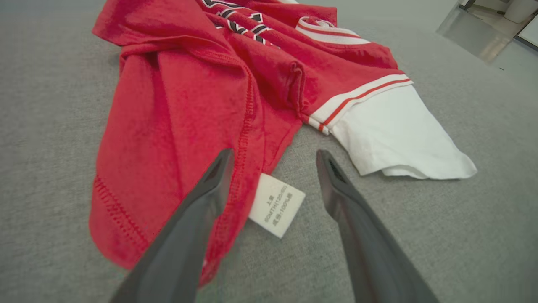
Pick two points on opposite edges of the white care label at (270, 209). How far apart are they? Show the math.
Real size ≈ 2.6 cm
Edges: (262, 226), (285, 182)
Size in the image = √((285 - 262)² + (226 - 182)²) = 50 px
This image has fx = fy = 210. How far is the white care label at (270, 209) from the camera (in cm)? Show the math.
Depth = focal length × real size / size in the image = 210 × 2.6 / 50 = 10.9 cm
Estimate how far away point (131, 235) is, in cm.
10.0
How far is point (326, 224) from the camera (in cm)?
12.9
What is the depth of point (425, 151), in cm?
18.0
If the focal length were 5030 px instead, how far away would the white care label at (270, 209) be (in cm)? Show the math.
Depth = focal length × real size / size in the image = 5030 × 2.6 / 50 = 261.6 cm
